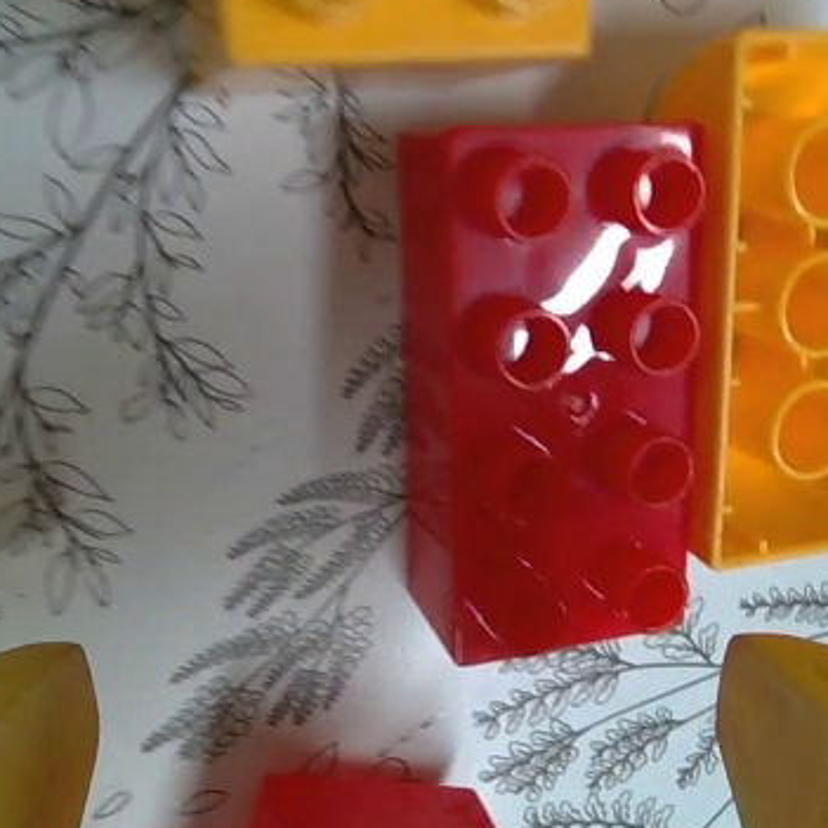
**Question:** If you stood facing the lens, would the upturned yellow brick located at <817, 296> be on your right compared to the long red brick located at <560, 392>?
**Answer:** no

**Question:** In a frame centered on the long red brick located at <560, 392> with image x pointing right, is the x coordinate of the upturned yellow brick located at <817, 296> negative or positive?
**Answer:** positive

